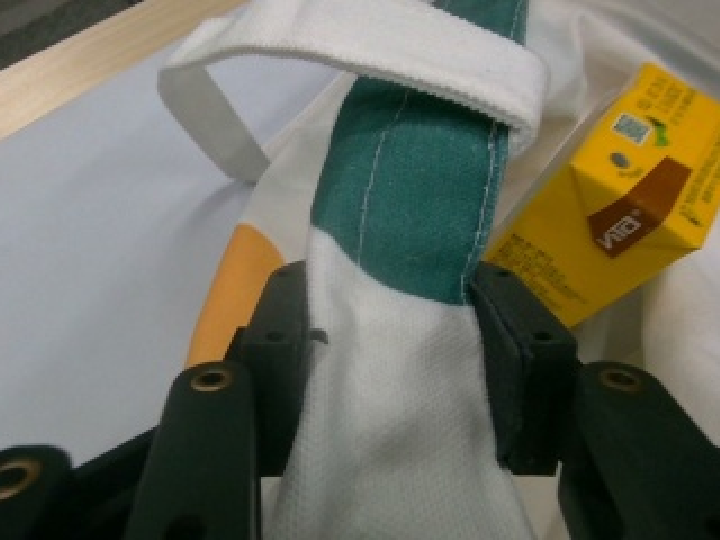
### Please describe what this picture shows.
A black two-fingered gripper is positioned around the edge of a white fabric item with green and orange areas and a strap, with a yellow carton lying beside it on a pale surface.

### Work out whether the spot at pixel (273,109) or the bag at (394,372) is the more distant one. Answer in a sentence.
The spot at pixel (273,109) is the farther one.

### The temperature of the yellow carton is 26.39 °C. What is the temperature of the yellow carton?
26.39 °C

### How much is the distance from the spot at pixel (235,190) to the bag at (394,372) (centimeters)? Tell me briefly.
Close to 19.1 cm.

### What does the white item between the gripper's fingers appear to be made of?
Woven fabric

